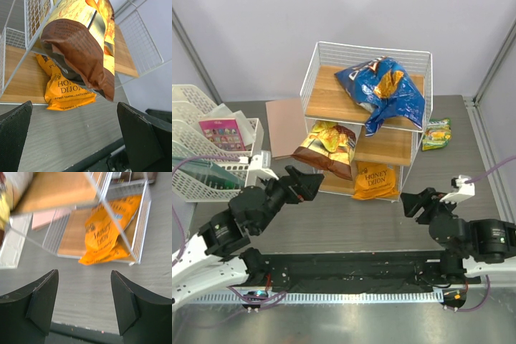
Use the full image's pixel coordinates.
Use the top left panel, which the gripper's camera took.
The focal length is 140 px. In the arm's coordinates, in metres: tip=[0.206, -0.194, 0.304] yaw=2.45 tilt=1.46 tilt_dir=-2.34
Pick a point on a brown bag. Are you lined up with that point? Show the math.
Brown bag: pixel (79, 50)
Where the gripper would land if lowered straight down: (6, 143)
Gap right in the image: about -0.023 m (measured in the arm's xy plane; from this camera angle, the point appears right of the landing spot)
Gap up in the image: about 0.036 m
Image right, in the arm's axes = (cos(yaw), sin(yaw)) = (cos(2.45), sin(2.45)) = (-0.770, 0.638)
Image up, in the arm's axes = (-sin(yaw), cos(yaw)) = (-0.638, -0.770)
Move = gap right * image right + gap up * image up = -0.023 * (-0.770, 0.638) + 0.036 * (-0.638, -0.770) = (-0.005, -0.042) m
New position = tip + move = (0.206, -0.194) + (-0.005, -0.042) = (0.201, -0.236) m
Distance to move = sqrt((-0.005)^2 + (-0.042)^2) = 0.042 m
Lined up (within 0.02 m)? 0.042 >= 0.02, so no
